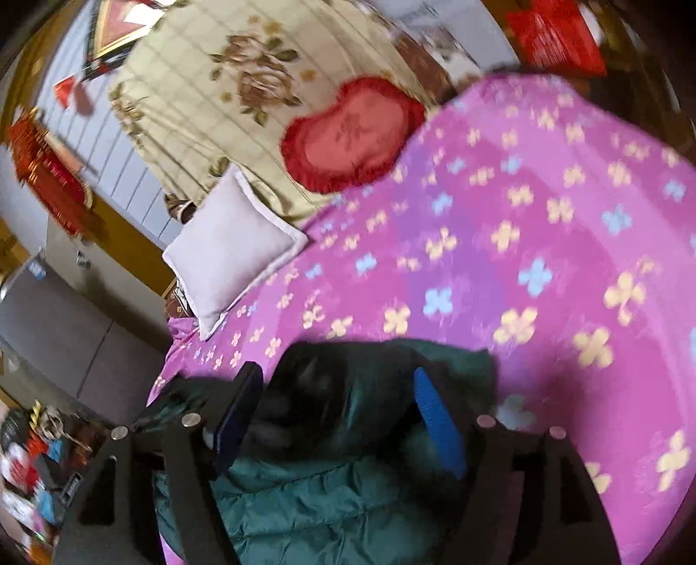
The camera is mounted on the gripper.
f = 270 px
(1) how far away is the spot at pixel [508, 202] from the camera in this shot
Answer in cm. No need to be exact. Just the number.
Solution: 28
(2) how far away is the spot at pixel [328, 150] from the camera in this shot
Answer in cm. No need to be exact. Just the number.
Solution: 70
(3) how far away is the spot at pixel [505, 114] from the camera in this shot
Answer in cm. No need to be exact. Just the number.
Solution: 36
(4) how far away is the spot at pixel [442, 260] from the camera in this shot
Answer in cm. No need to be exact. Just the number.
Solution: 30
